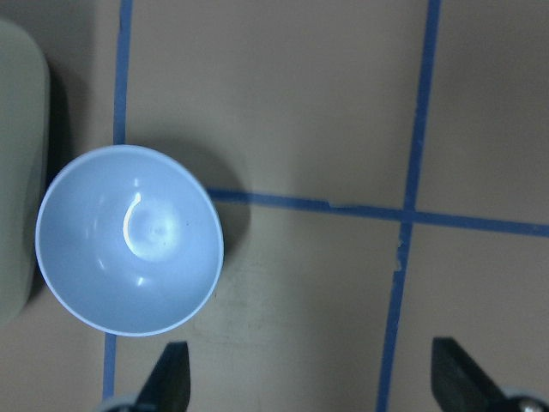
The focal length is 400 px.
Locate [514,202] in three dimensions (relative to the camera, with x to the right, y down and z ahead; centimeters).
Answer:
(19.8, -0.2, 34.1)

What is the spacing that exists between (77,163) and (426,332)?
0.326 meters

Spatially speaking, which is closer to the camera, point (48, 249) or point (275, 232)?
point (48, 249)

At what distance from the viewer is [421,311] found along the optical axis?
365 millimetres

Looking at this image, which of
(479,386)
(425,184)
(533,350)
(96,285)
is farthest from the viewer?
(533,350)

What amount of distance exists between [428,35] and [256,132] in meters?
0.156

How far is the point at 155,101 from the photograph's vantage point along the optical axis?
13.23 inches

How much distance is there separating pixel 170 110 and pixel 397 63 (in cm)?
19.0

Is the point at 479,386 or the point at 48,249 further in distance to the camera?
the point at 48,249

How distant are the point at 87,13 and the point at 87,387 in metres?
0.345

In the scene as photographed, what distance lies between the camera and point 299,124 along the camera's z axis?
0.335m

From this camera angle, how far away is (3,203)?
11.16 inches

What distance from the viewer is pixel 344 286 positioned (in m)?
0.360

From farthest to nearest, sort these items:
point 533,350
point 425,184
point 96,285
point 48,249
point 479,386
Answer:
point 533,350 → point 425,184 → point 96,285 → point 48,249 → point 479,386

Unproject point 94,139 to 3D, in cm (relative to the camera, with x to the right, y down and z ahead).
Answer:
(-16.1, -5.6, 34.5)

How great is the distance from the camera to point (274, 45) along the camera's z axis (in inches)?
12.72

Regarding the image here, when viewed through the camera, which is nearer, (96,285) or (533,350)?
(96,285)

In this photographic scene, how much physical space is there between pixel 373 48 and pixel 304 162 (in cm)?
10.6

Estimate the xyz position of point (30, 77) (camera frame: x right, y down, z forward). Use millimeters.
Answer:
(-187, -95, 298)

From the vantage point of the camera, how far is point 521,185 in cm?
33.8

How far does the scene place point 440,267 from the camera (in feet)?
1.165

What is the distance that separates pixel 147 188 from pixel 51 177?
0.332ft

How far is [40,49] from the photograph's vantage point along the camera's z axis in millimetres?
331
